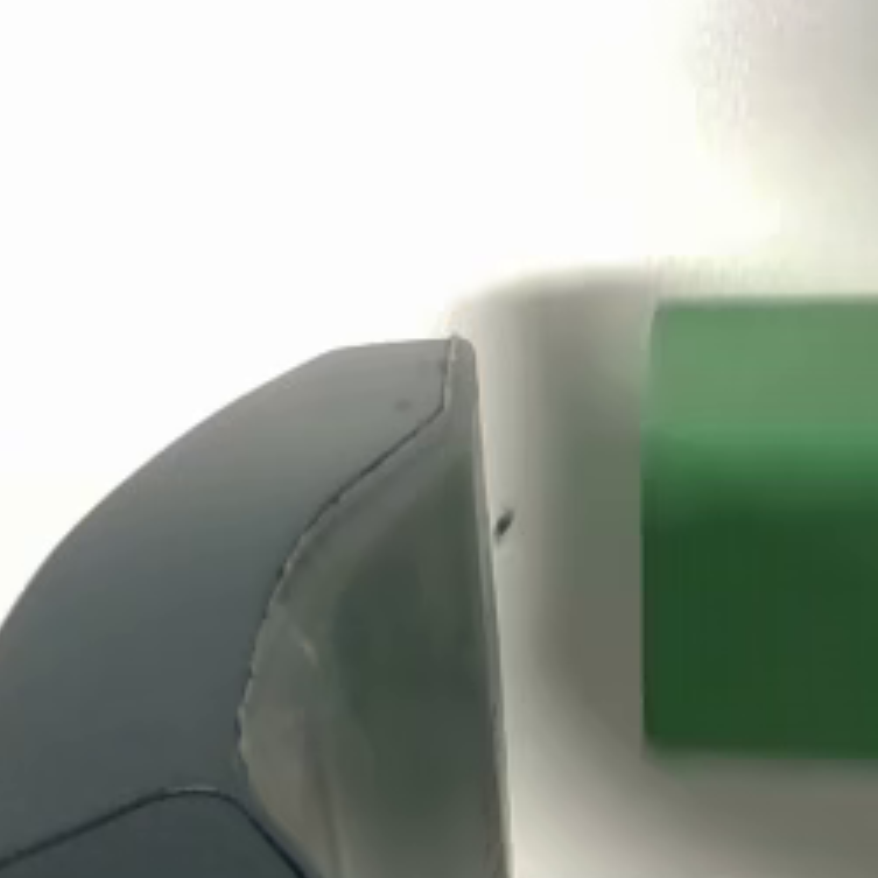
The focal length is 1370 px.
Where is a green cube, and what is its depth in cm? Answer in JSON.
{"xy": [848, 459], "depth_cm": 13.2}
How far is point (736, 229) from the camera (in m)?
0.16
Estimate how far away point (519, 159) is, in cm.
16.4
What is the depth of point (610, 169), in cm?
16.3
